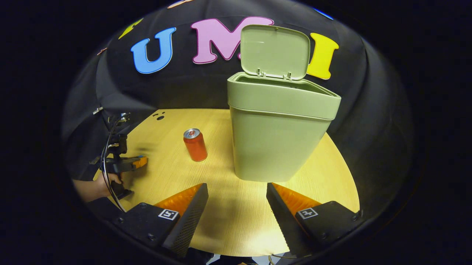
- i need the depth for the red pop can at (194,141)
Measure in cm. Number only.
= 33.5
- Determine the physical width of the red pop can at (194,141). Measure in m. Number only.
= 0.056
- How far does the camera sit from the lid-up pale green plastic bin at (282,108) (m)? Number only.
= 0.157
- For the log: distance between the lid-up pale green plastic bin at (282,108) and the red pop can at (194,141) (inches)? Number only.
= 10.5
